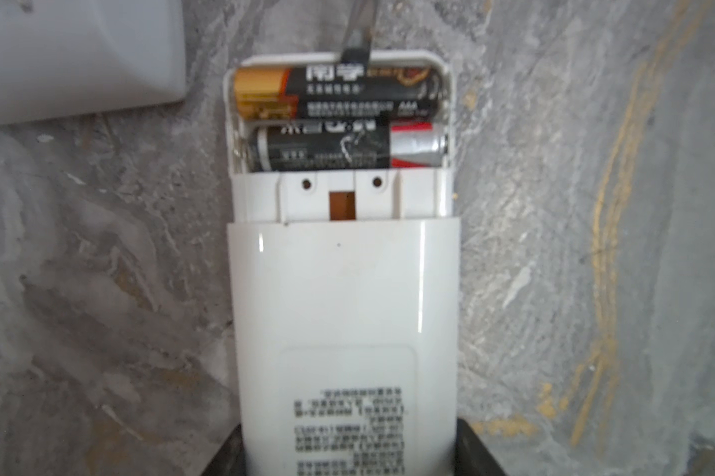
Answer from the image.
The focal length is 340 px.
the red-marked battery seen at (301, 145) camera depth (mm): 74
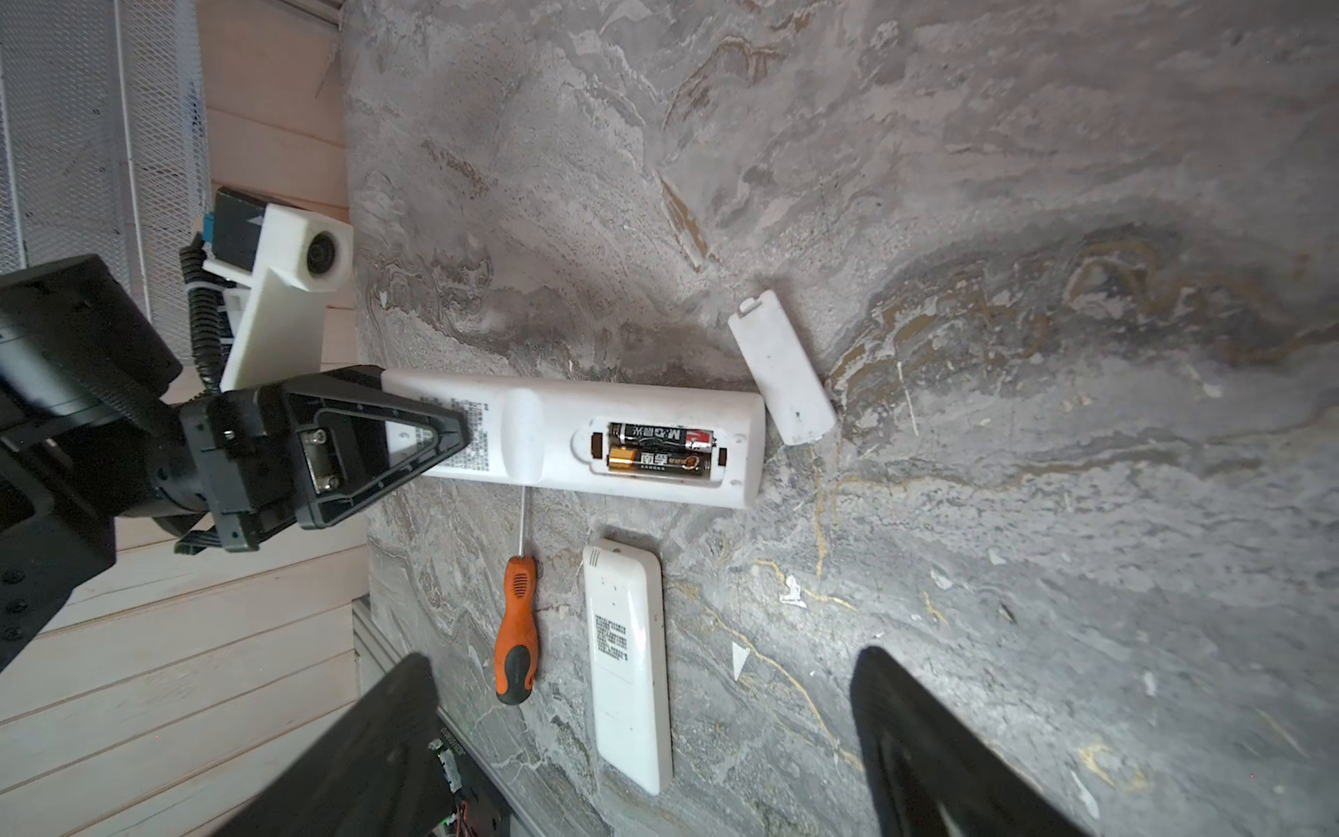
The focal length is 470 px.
the white case seen at (625, 600) camera depth (mm): 259
